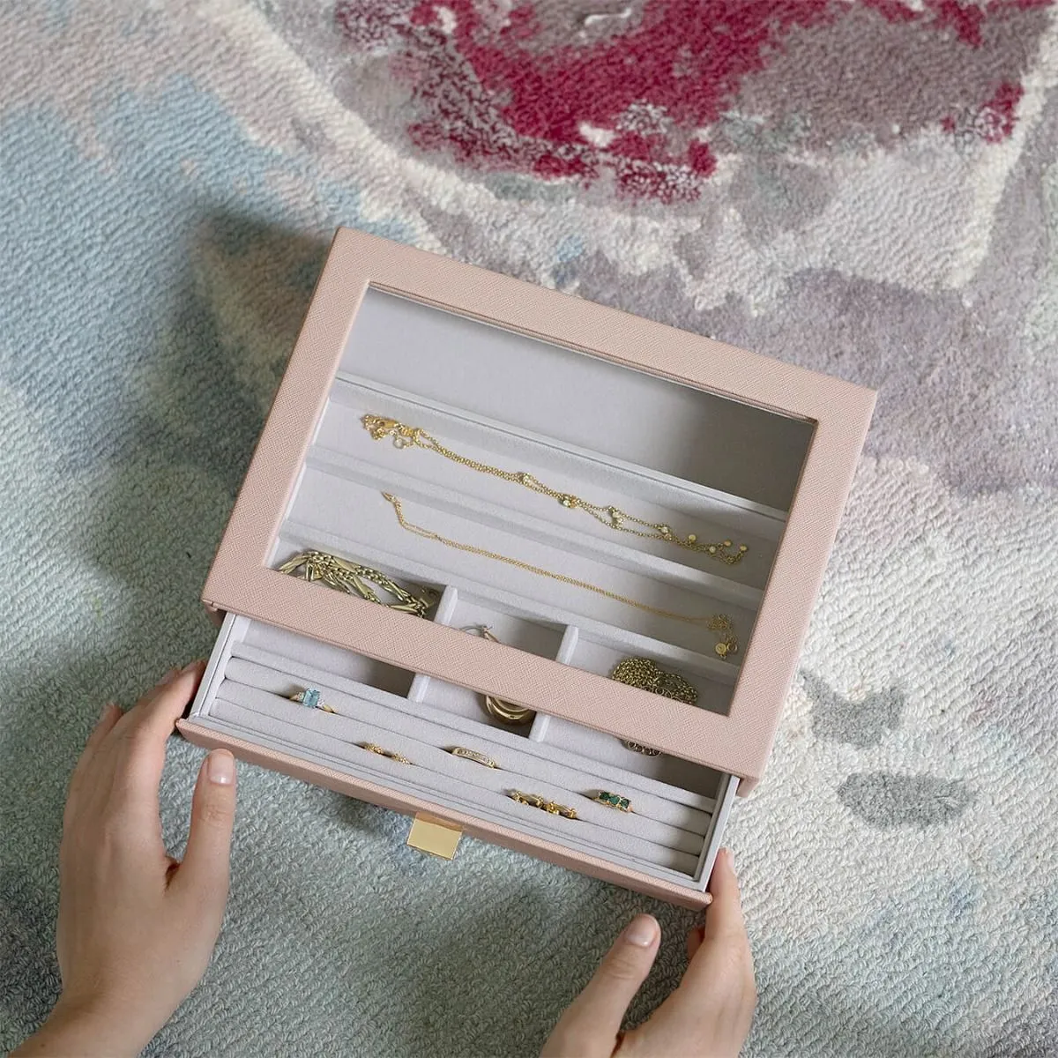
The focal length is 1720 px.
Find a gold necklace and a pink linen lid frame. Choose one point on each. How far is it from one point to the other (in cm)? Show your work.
Gold necklace: pixel (564, 497), depth ≈ 78.6 cm
Pink linen lid frame: pixel (509, 662), depth ≈ 72.2 cm
Gap across the image ≈ 7.4 cm
Depth gap = 78.6 - 72.2 = 6.4 cm
Total distance = sqrt(gap across the image^2 + depth gap^2) = sqrt(7.4^2 + 6.4^2) = 9.8 cm
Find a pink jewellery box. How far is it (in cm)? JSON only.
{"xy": [524, 567], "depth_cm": 77.5}
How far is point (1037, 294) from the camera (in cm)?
83.4
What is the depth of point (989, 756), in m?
0.803
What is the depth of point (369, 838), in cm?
78.8
